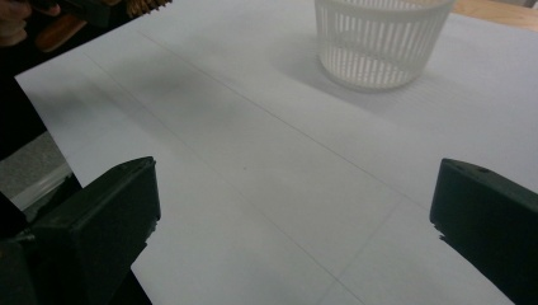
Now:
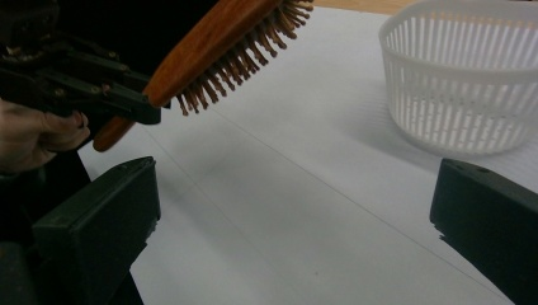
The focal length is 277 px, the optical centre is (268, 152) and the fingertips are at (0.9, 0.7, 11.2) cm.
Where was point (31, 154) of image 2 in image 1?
out of view
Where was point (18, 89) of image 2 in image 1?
out of view
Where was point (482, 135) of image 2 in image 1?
[386, 70]
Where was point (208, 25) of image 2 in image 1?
out of view
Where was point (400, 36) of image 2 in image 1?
out of view
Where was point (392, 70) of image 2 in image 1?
[323, 14]
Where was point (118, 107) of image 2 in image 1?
[70, 3]
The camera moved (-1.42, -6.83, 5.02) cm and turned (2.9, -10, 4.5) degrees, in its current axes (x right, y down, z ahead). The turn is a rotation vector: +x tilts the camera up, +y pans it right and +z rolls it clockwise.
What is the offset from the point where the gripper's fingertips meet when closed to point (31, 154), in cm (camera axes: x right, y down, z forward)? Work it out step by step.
Match in image 1: out of view, so can't triangulate
Estimated depth ≈ 25.0 cm
Right of the camera ≈ -21.7 cm
Down from the camera ≈ 0.2 cm
Offset = (right, down, depth) − fingertips = (-21.7, 0.2, 25.0) − (0.9, 0.7, 11.2) = (-22.6, -0.5, 13.8) cm
If I closed now, would that point be between the fingertips? no
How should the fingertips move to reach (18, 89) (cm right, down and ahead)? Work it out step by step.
Match in image 1: out of view, so can't triangulate
Estimated depth ≈ 19.4 cm
Right of the camera ≈ -17.7 cm
Down from the camera ≈ -4.4 cm
Offset = (right, down, depth) − fingertips = (-17.7, -4.4, 19.4) − (0.9, 0.7, 11.2) = (-18.6, -5.1, 8.2) cm
If I closed now, would that point be between the fingertips? no
